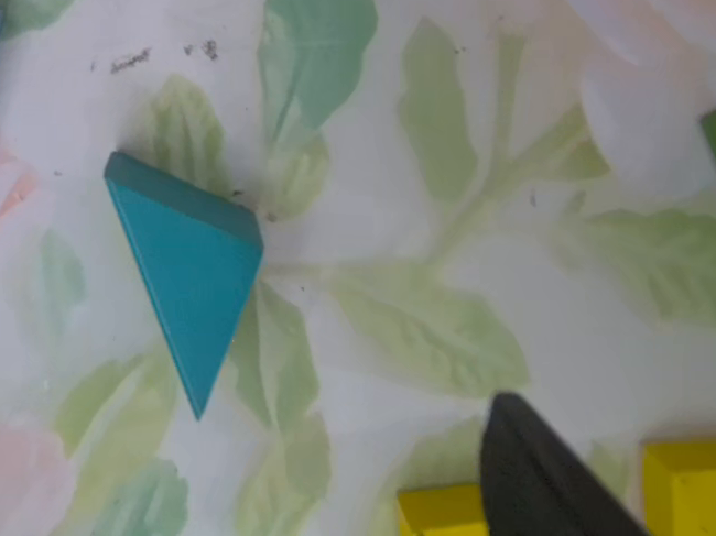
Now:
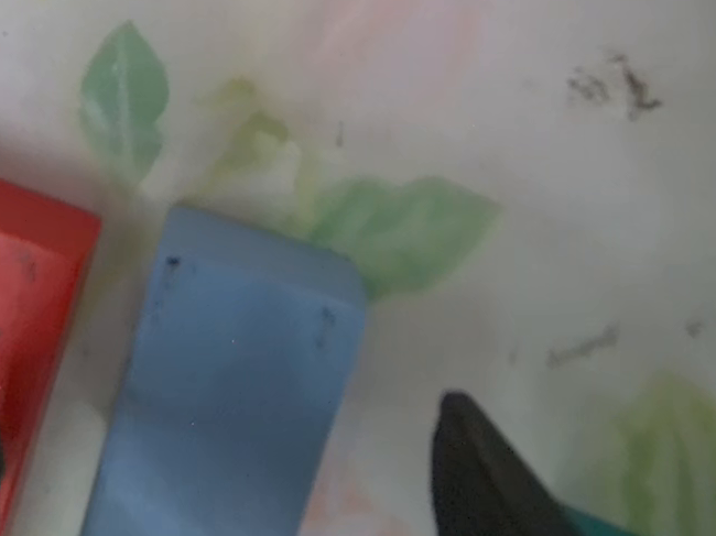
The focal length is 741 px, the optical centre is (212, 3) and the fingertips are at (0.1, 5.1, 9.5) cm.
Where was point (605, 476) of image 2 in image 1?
[144, 137]
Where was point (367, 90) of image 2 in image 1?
out of view
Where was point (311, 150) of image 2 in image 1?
out of view
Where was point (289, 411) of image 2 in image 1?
out of view
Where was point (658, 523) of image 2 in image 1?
[173, 164]
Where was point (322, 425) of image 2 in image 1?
out of view
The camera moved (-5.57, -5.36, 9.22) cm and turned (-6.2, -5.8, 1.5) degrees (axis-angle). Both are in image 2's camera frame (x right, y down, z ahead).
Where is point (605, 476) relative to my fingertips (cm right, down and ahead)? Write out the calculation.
Match in image 1: (144, 137)
Lens distortion: small
Corrected for the turn = (144, 137) rotated by (6.2, 5.8, -1.5) degrees = (222, 56)
Disparity in y = 56 - 476 = -420 px
Pixels from centre = 56 - 3 = 53 px
Depth = (focal length * move down - pixels from centre * move ahead) / disparity = (741 * (-5.36) - 53 * 9.22) / (-420) = (-3971.76 - 488.66) / (-420) = -4460.42 / (-420) = 10.6 cm
Right of the camera: about 5.6 cm
Down from the camera: about 6.3 cm
From the fingertips = (right, down, depth) - fingertips = (5.6, 6.3, 10.6) - (0.1, 5.1, 9.5) = (5.5, 1.2, 1.1) cm
Between the fingers? no
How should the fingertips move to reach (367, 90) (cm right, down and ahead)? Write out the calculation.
Match in image 1: out of view, so can't triangulate
Depth by eye: about 10.6 cm
Right of the camera = (x - centre x) * depth / focal length = (367 - 212) * 10.6 / 741 = 2.2 cm
Down from the camera = (y - centre y) * depth / focal length = (90 - 3) * 10.6 / 741 = 1.2 cm
From the fingertips = (right, down, depth) - fingertips = (2.2, 1.2, 10.6) - (0.1, 5.1, 9.5) = (2.1, -3.9, 1.1) cm
Between the fingers? no
